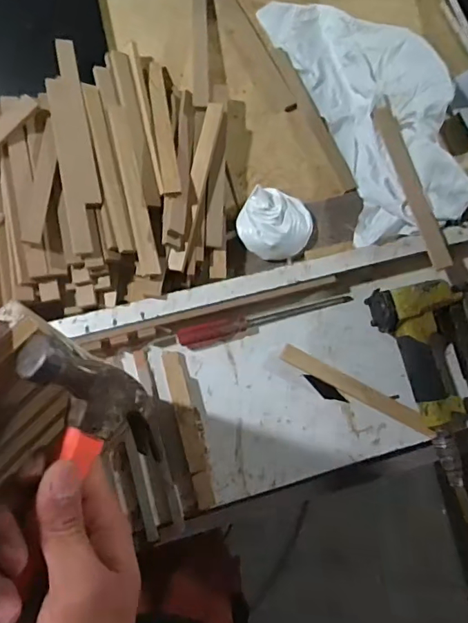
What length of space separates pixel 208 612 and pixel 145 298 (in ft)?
1.278

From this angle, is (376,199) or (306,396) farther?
(376,199)

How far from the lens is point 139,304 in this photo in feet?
1.855

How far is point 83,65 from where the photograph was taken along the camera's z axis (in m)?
0.632

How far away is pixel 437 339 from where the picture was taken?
0.601 meters

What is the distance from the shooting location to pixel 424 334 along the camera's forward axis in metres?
0.585

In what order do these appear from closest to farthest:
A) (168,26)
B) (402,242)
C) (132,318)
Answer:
(132,318) < (402,242) < (168,26)

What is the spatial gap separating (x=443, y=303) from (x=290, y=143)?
0.992 ft

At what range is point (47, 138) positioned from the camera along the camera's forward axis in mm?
579

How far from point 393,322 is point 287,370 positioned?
0.142 metres

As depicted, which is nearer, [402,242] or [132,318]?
[132,318]

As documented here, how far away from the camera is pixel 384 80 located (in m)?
0.679

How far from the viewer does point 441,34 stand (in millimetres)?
750

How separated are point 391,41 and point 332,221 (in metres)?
0.272

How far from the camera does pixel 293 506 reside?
132.9 centimetres

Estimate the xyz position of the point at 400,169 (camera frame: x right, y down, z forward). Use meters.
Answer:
(0.221, -0.190, 0.648)

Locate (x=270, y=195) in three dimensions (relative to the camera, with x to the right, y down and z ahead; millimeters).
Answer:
(47, -148, 618)

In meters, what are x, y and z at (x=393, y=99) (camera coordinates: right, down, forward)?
(0.219, -0.294, 0.671)

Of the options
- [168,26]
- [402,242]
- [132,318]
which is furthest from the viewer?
[168,26]

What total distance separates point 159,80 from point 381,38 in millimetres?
319

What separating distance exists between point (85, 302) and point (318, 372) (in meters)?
0.295

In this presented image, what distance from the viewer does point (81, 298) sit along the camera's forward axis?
1.861 feet
